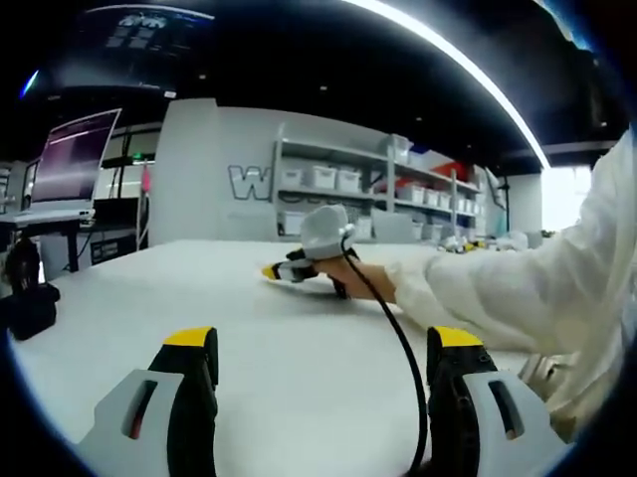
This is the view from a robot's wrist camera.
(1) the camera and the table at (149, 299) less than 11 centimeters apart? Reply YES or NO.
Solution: NO
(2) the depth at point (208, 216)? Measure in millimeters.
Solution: 2422
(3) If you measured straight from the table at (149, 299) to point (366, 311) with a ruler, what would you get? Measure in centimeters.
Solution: 33.0
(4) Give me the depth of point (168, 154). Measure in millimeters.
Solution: 2191
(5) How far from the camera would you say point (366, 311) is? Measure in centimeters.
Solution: 29.5
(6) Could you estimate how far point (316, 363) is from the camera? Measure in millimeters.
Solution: 166
